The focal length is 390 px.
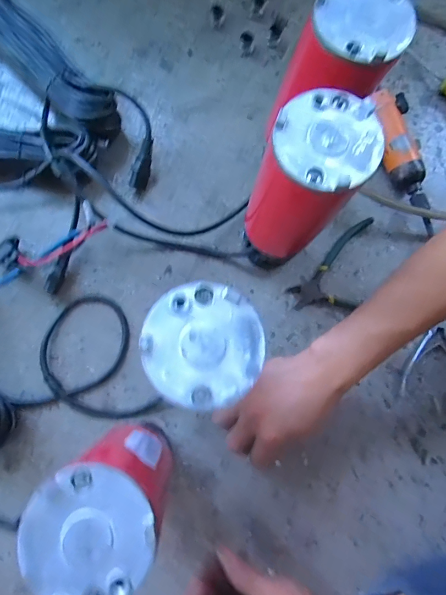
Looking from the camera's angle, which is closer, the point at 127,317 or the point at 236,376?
the point at 236,376

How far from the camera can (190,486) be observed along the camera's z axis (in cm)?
44.3

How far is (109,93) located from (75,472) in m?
0.434

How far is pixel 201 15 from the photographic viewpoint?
0.558 metres

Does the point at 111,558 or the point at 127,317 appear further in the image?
the point at 127,317

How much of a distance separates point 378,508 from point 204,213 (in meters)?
0.400

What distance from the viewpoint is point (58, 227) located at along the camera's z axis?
488 mm

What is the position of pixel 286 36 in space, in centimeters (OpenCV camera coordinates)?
(9.0, -37.5, 55.2)

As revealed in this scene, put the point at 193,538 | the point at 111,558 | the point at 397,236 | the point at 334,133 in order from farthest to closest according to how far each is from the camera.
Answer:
the point at 397,236, the point at 193,538, the point at 334,133, the point at 111,558

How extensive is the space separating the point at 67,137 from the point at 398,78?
0.468m

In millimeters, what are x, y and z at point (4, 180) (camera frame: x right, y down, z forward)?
(-281, -151, 477)

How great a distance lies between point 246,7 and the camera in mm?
565

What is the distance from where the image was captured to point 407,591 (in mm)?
417

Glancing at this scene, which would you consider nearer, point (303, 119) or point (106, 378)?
point (303, 119)

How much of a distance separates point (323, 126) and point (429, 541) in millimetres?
454

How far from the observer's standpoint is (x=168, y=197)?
1.654ft

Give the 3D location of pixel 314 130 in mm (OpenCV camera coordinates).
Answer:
(62, -114, 266)

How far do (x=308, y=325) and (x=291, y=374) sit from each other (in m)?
0.106

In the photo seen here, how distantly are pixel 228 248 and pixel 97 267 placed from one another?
16.5cm

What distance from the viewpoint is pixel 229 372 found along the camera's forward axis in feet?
0.776

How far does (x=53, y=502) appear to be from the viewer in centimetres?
21.6

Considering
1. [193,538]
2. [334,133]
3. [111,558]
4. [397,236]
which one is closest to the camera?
[111,558]

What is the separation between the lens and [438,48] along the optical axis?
57.3 centimetres
